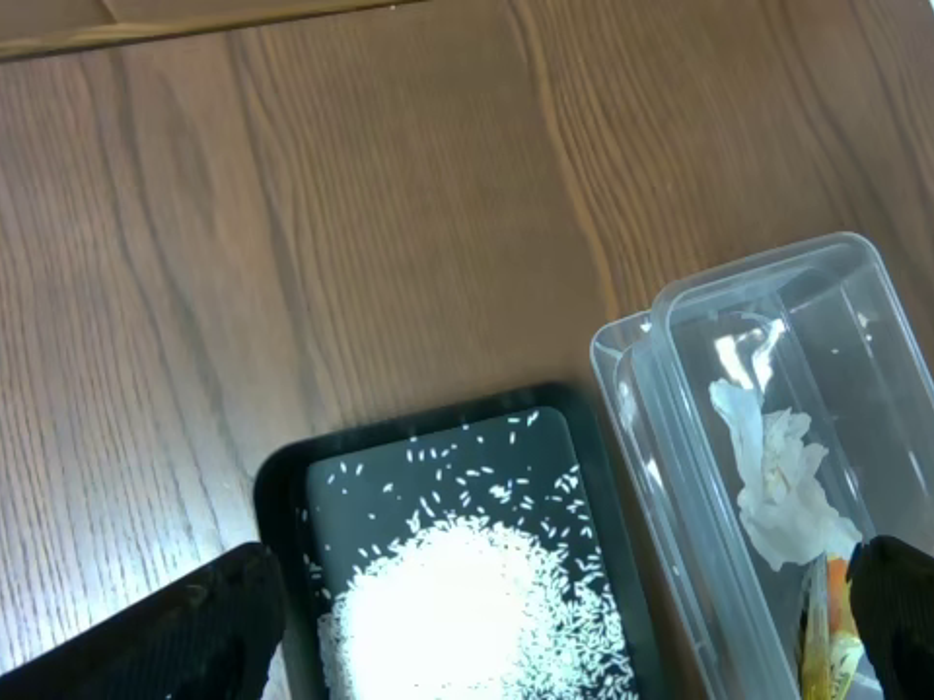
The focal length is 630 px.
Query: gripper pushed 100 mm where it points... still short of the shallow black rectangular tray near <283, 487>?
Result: yes
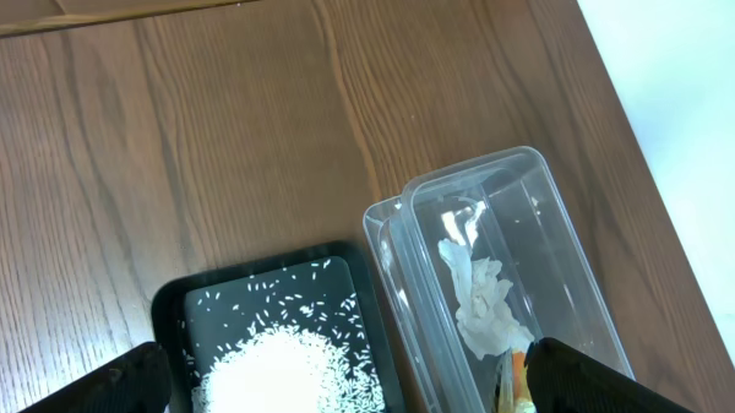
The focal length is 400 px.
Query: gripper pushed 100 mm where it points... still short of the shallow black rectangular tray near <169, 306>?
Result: yes
